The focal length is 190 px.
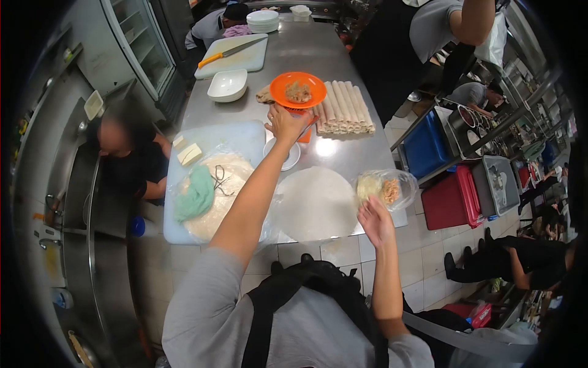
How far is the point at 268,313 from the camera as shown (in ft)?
0.715

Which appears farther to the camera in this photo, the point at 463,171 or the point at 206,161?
the point at 463,171

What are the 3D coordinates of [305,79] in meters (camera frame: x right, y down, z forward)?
(0.024, -0.294, 0.470)

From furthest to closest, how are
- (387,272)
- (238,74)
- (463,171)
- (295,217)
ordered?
(463,171) > (238,74) > (295,217) > (387,272)

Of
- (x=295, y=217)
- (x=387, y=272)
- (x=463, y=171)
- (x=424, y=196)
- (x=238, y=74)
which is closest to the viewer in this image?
(x=387, y=272)

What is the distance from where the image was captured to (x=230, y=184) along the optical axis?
506mm

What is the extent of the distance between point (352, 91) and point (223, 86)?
1.648 ft

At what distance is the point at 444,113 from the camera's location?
2.850 feet

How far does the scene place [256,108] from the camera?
652 millimetres

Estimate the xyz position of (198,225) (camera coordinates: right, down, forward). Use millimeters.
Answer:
(-273, 115, 462)

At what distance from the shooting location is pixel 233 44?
2.446 ft

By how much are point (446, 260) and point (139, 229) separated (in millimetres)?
2743

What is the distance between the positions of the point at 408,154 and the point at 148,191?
6.194 feet

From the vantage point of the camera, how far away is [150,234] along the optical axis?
3.703 ft

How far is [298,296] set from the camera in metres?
0.284

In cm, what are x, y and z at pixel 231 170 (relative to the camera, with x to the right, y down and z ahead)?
(-19.0, -4.1, 51.9)

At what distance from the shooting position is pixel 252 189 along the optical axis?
1.192 ft

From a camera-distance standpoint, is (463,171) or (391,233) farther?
(463,171)

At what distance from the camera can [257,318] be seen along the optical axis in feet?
0.658

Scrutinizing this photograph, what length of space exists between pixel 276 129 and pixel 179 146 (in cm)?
35.6

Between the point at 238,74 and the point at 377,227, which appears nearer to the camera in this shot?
the point at 377,227

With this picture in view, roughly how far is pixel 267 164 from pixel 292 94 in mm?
207

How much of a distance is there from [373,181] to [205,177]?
0.484 metres
